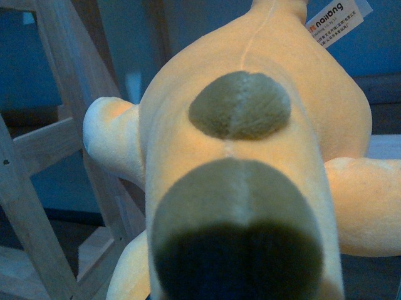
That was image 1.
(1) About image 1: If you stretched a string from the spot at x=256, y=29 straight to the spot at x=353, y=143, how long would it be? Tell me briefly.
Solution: They're about 0.070 meters apart.
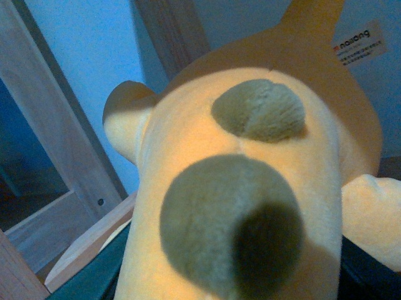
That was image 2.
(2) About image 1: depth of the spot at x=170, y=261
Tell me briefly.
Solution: Roughly 0.066 meters.
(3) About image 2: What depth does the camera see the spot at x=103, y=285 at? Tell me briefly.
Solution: I'd say 0.063 meters.
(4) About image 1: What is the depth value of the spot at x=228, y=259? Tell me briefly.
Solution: The camera is 0.062 meters from the spot at x=228, y=259.
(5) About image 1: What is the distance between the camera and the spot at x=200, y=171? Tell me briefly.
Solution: Approximately 0.069 meters.
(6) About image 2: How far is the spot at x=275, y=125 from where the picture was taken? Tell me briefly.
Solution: Roughly 0.060 meters from the viewpoint.
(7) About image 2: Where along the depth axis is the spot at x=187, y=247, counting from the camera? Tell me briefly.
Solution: 0.053 meters from the camera.
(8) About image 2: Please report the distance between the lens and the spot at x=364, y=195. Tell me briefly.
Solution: Close to 0.099 meters.
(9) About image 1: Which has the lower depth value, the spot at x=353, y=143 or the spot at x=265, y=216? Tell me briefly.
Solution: Closer: the spot at x=265, y=216
